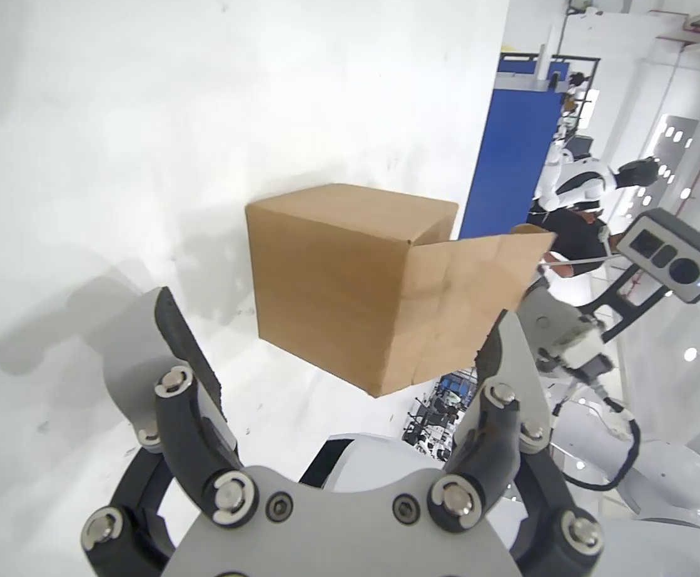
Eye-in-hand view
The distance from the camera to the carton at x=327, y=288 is 134 mm.
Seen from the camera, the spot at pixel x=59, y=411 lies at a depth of 90 mm.
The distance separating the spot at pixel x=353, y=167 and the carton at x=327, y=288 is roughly 115 mm.
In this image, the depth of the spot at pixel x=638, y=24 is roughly 4695 mm.
